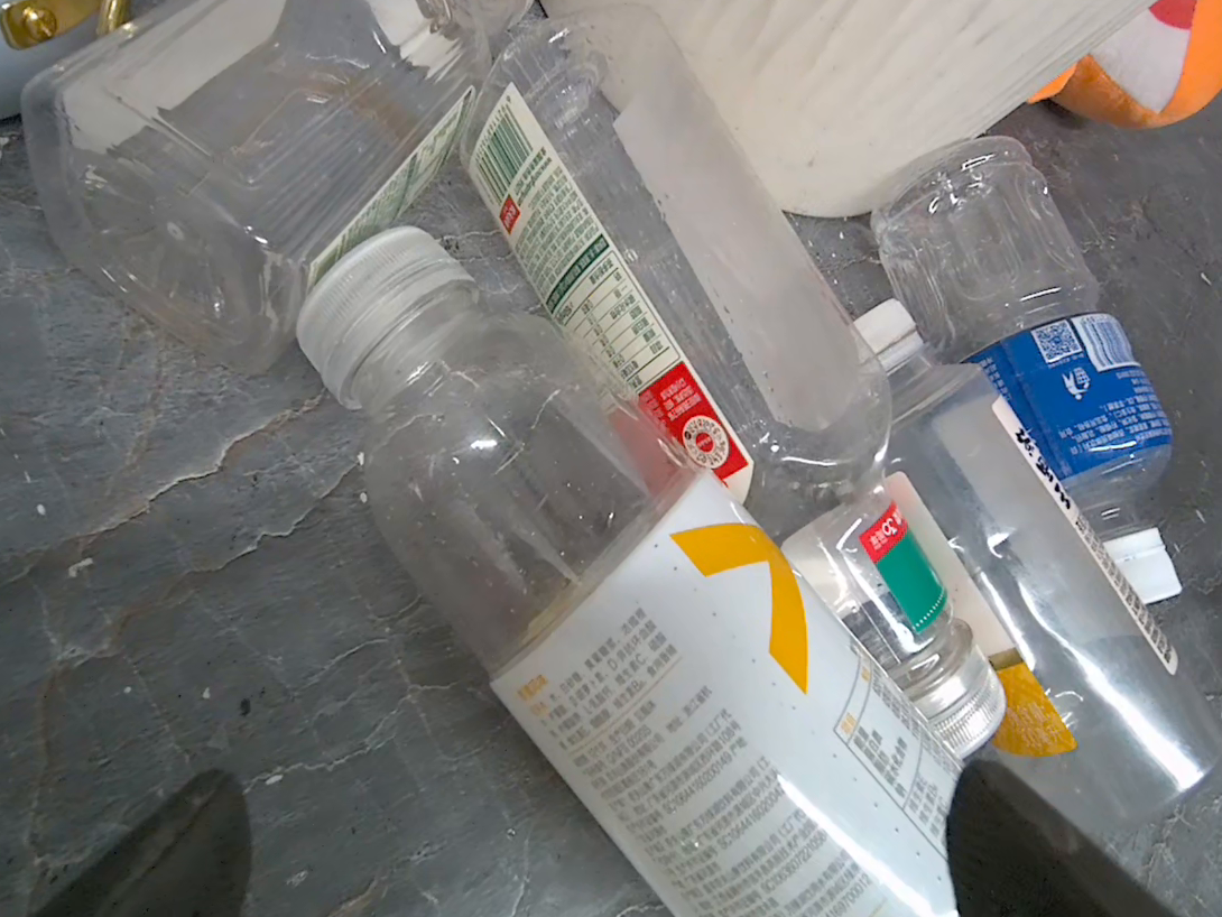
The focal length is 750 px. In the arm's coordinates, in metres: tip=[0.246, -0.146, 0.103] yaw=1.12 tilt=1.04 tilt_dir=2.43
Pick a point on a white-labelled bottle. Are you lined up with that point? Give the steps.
White-labelled bottle: at (765, 777)
Where the gripper would land if lowered straight down: (429, 837)
Gap right in the picture ≈ 0.046 m
Gap up in the picture ≈ 0.008 m
Picture right, in the arm's axes = (cos(yaw), sin(yaw)) = (cos(1.12), sin(1.12)) = (0.436, 0.900)
Picture up, in the arm's axes = (-sin(yaw), cos(yaw)) = (-0.900, 0.436)
Move = gap right × picture right + gap up × picture up = 0.046 × (0.436, 0.900) + 0.008 × (-0.900, 0.436) = (0.013, 0.045) m
New position = tip + move = (0.246, -0.146) + (0.013, 0.045) = (0.259, -0.101) m
Length of the move = √(0.013² + 0.045²) = 0.047 m
Lined up (within 0.02 m)? 0.047 ≥ 0.02, so no
